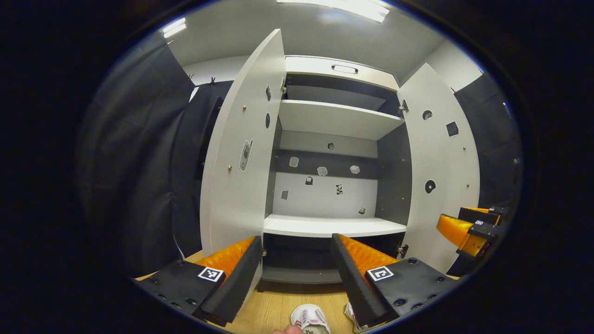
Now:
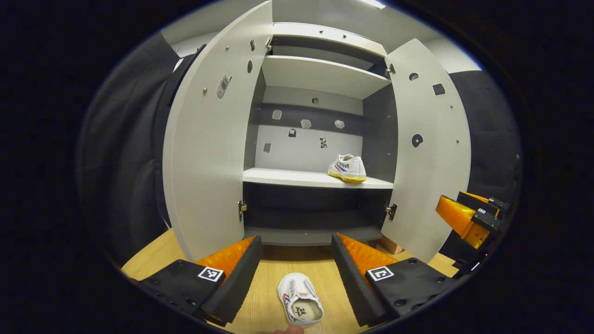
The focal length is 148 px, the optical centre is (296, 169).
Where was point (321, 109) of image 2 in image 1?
[337, 155]
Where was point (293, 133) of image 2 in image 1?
[310, 181]
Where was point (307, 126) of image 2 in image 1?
[324, 174]
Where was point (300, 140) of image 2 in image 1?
[316, 188]
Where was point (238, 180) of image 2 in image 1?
[260, 230]
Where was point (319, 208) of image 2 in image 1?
hidden
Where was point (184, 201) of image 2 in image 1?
hidden
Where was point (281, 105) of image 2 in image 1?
[298, 152]
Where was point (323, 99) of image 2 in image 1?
[338, 144]
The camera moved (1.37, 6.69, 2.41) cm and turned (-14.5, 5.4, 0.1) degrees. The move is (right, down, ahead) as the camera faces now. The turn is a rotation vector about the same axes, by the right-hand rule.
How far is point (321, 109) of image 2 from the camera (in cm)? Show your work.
Same point in image 1: (337, 155)
Lens distortion: too large to triangulate
Estimated depth ≈ 63.1 cm
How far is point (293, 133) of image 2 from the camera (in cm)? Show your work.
Same point in image 1: (310, 181)
Lens distortion: too large to triangulate
Estimated depth ≈ 64.5 cm
